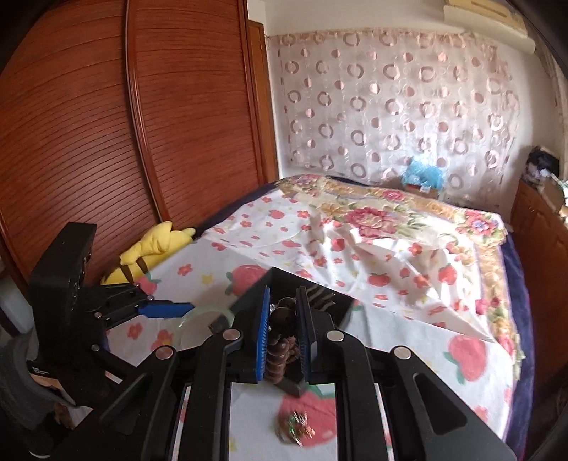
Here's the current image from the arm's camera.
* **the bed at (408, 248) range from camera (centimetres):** 78
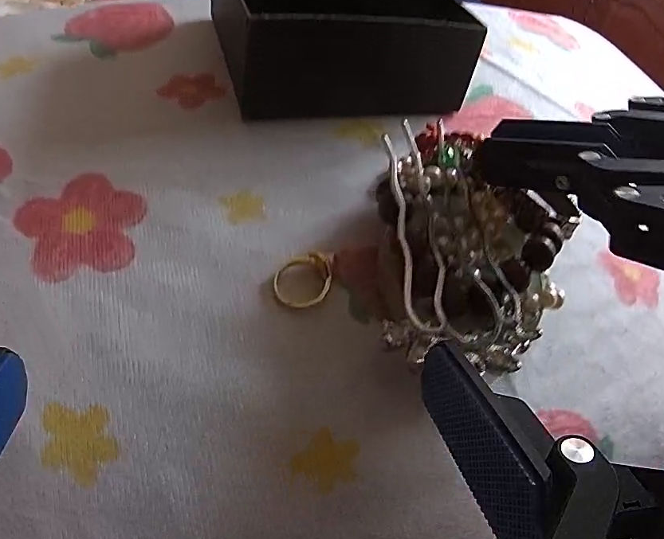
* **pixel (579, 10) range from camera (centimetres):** 128
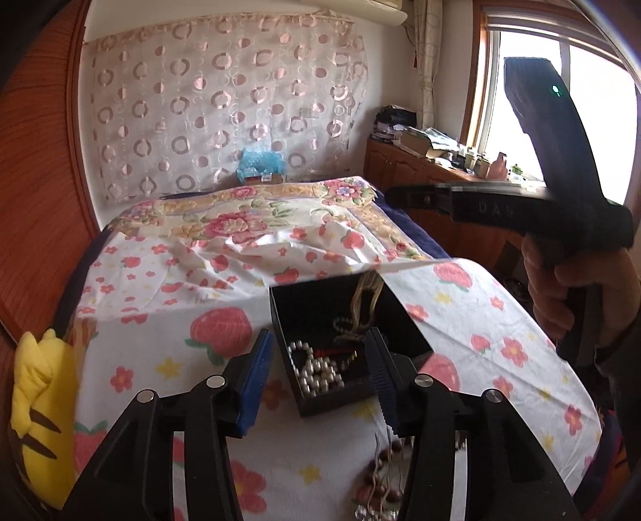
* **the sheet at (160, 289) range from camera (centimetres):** 62
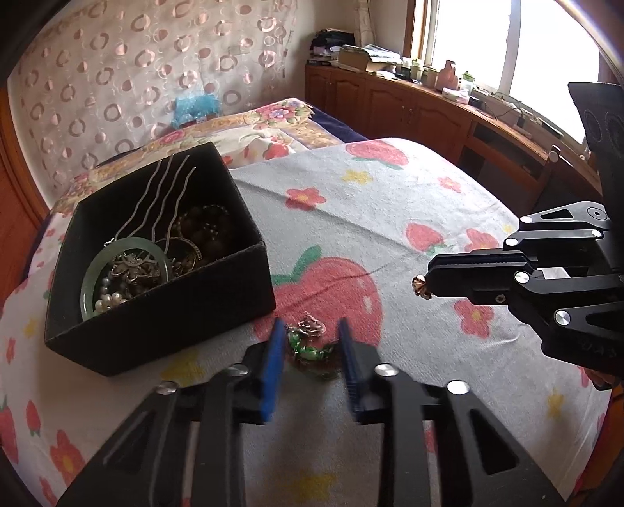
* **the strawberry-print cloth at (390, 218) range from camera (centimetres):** 19
